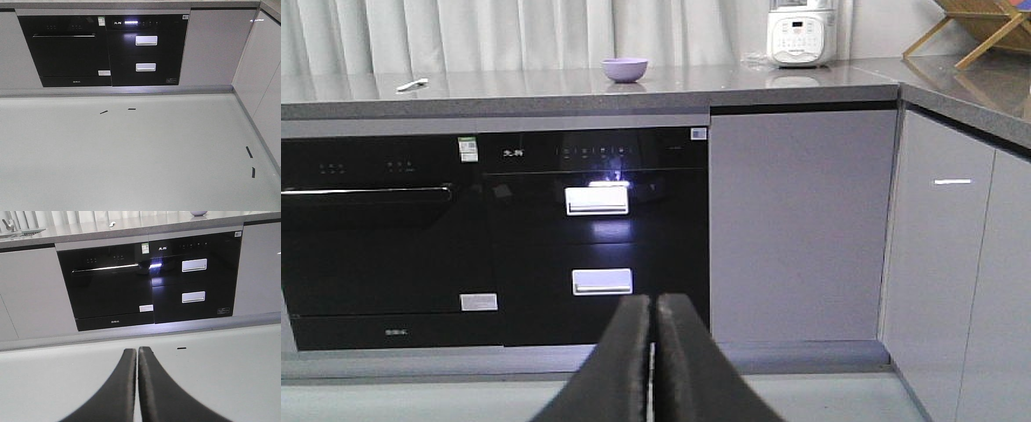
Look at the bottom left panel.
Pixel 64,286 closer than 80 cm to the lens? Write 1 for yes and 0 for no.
0

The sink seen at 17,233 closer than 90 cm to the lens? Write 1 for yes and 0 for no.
0

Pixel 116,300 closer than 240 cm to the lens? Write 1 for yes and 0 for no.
1

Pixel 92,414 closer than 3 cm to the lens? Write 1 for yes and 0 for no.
0

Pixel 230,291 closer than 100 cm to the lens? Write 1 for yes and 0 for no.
0

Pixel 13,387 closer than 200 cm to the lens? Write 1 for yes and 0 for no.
1

